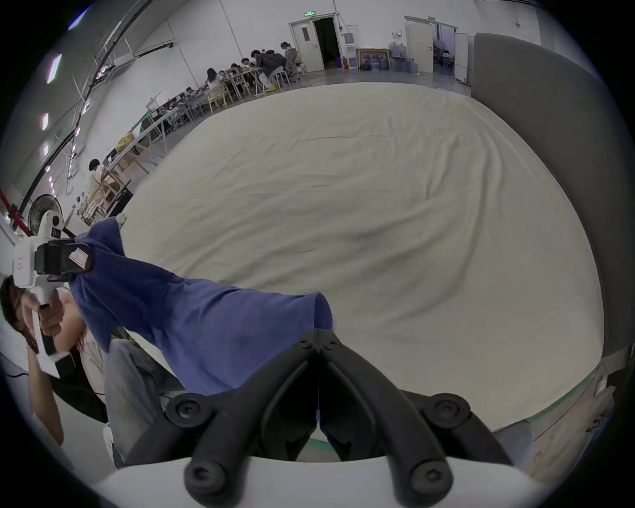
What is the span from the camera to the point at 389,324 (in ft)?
0.68

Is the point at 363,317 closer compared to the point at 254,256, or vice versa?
the point at 363,317

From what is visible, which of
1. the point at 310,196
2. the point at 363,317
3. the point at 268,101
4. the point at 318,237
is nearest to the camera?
the point at 363,317

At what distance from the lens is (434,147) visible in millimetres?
361

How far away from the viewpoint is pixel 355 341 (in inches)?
8.11

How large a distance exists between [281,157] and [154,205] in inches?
20.54

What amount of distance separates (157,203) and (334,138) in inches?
25.58

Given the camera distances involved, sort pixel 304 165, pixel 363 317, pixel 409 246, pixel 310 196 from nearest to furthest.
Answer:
pixel 363 317 < pixel 409 246 < pixel 310 196 < pixel 304 165

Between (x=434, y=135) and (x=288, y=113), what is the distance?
56.5 cm

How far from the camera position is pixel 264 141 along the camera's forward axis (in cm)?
51.6

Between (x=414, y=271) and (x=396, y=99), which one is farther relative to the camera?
(x=396, y=99)

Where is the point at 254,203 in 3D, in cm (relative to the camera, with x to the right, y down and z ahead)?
(-12.8, -10.5, 36.3)

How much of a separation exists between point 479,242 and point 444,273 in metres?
0.10

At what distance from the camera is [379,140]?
1.323 feet

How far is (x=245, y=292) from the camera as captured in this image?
0.23 m

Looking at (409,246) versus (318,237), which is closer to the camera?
(409,246)

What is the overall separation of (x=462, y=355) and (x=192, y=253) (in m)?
0.48

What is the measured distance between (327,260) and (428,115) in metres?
0.66

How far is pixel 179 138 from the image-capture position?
339.0cm

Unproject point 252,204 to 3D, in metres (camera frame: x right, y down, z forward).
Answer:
(-0.133, -0.102, 0.363)

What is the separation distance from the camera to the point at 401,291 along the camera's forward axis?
0.735ft

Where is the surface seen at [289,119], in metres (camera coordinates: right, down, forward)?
(-0.103, -0.502, 0.582)

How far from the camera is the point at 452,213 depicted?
0.862 ft
